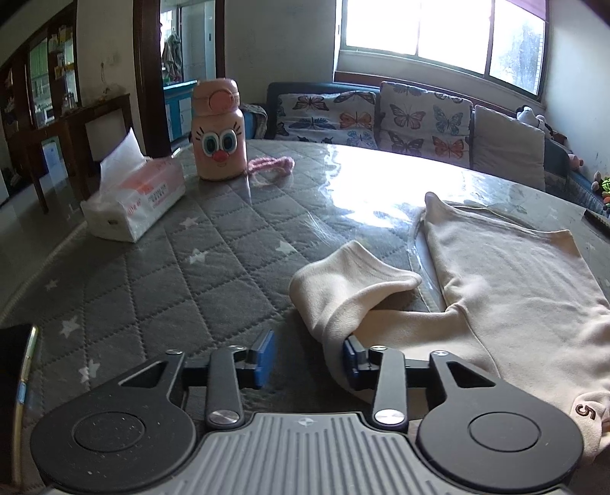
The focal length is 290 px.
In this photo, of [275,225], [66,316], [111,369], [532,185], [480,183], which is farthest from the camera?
[532,185]

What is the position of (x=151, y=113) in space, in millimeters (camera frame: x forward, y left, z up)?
(2001, 1409, 1396)

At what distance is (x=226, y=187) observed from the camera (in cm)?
38.7

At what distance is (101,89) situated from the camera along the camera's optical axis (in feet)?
5.577

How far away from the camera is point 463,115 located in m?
1.414

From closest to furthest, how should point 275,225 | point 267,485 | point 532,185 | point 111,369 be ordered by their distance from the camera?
1. point 267,485
2. point 111,369
3. point 275,225
4. point 532,185

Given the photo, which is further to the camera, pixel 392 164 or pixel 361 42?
pixel 361 42

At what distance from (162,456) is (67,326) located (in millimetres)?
243

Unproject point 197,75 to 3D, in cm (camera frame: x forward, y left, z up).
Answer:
(311.3, 156.4, 271.9)

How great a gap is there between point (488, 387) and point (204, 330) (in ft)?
0.628

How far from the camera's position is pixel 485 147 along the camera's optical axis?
1476 millimetres

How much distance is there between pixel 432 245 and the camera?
0.291 metres

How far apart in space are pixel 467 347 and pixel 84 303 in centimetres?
33.6

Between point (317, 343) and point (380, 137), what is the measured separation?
1.703 m

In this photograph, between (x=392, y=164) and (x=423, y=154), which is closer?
(x=392, y=164)

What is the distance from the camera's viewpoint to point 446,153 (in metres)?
1.512

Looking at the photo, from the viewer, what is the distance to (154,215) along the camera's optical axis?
1.007 feet

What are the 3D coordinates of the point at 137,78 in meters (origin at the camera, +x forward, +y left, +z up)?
(1.688, 1.459, 1.626)

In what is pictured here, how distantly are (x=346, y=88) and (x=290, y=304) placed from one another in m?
1.805

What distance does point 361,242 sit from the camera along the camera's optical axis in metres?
0.295

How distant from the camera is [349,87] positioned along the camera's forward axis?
61.33 inches

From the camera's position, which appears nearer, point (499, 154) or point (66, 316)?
point (66, 316)

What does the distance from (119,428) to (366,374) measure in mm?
81
